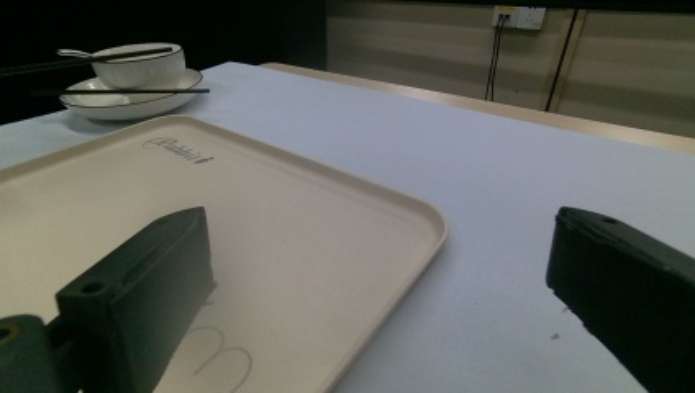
**Pixel (x=202, y=359) is how far from the camera?
Options: 284mm | 181mm**
181mm

**Measure pixel (x=297, y=151) to the bowl at (x=136, y=66), straight line.
Options: 244mm | 86mm | 145mm**
244mm

**Any idea how far pixel (x=515, y=148) is from pixel (x=386, y=118)?
Options: 1347mm | 314mm | 651mm | 152mm**
152mm

**Figure out whether pixel (x=386, y=118) or pixel (x=515, y=148) is nearer the camera.
Options: pixel (x=386, y=118) | pixel (x=515, y=148)**
pixel (x=515, y=148)

